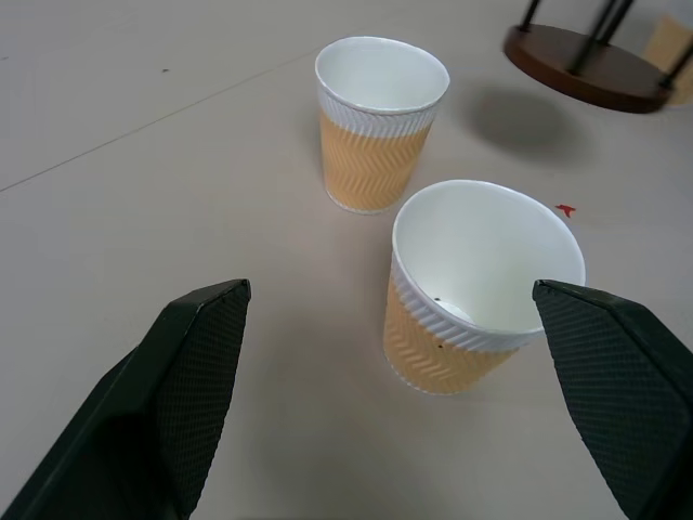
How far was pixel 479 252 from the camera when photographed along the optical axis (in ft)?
0.654

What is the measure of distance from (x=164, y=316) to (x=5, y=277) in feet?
0.745

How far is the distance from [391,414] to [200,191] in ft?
0.611

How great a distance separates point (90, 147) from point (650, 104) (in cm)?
36.3

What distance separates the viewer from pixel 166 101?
34.2 centimetres

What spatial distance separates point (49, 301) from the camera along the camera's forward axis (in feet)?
0.749

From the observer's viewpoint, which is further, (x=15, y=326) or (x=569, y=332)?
(x=15, y=326)

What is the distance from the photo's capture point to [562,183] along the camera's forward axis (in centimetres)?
31.1

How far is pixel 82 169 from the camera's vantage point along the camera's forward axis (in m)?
0.290

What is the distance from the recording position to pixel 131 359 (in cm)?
6.5

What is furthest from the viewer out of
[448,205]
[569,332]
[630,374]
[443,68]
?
[443,68]

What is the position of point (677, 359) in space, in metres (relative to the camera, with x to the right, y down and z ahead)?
(0.051, 0.015, 0.065)

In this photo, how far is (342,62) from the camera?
24.8cm

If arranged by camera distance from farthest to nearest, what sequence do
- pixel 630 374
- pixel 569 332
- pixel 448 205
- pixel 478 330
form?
pixel 448 205 > pixel 478 330 > pixel 569 332 > pixel 630 374

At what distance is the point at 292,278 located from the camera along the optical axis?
0.808 ft

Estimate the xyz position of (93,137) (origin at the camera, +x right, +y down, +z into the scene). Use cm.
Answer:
(-18.6, -9.2, 31.1)

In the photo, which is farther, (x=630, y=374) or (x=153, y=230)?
(x=153, y=230)

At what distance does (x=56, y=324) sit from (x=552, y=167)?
1.115 feet

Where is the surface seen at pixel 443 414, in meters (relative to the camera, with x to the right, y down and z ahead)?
(0.047, 0.074, 0.207)

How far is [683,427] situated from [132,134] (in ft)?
1.146

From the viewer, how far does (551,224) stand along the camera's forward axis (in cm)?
16.9

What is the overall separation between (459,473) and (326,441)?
62 millimetres

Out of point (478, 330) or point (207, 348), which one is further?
point (478, 330)
